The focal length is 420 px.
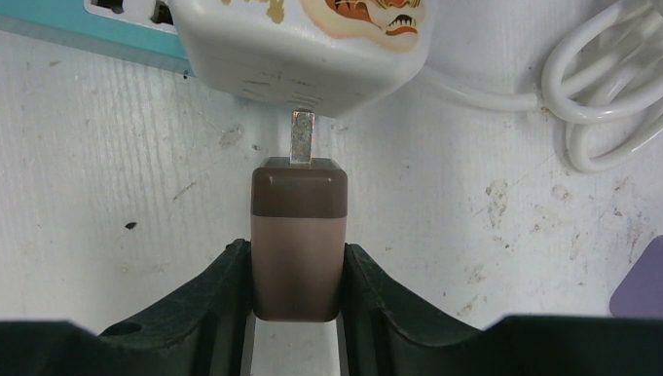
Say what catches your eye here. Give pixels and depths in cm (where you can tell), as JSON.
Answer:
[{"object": "coiled white cable", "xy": [636, 75]}, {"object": "brown plug", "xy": [298, 236], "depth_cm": 11.4}]

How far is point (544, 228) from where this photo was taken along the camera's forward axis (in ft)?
0.668

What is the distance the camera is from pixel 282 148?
0.585 ft

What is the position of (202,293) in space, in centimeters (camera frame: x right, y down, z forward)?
(-2.9, 2.4, 9.3)

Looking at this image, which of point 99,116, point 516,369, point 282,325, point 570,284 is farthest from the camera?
point 570,284

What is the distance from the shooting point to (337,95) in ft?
0.352

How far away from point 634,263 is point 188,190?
21.5cm

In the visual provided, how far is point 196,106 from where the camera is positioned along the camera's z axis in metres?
0.171

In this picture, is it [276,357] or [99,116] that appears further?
[276,357]

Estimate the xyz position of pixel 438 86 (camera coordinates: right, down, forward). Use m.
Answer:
(0.046, -0.044, 0.188)

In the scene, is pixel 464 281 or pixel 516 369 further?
pixel 464 281

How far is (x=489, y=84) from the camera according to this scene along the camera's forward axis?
0.632 feet

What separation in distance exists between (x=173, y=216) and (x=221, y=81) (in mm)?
82

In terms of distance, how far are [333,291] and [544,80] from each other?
129 millimetres

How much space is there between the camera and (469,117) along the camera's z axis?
0.192 meters

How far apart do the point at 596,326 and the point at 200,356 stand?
61 millimetres

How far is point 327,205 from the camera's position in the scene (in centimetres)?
11.4

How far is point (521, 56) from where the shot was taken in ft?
0.637
